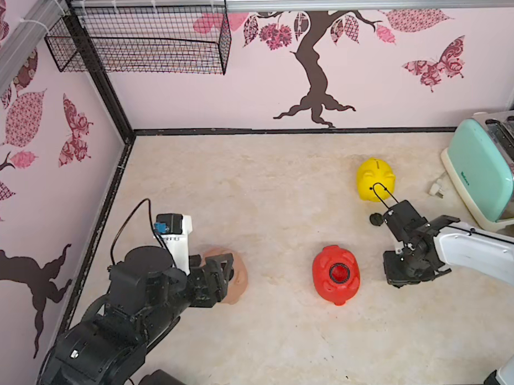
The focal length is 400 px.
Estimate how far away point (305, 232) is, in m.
1.019
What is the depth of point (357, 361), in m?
0.819
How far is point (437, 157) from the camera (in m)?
1.166
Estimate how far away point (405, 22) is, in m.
1.027
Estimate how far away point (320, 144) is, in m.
1.225
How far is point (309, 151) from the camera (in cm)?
118.8
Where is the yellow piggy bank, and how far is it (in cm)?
(375, 178), 101.7 cm
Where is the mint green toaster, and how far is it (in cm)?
(502, 166), 91.6 cm
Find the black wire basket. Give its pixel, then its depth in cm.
(125, 31), 96.5 cm
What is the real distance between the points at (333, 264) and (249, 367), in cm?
26.5
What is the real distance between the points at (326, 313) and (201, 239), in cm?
35.5
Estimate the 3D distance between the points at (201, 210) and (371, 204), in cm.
45.0
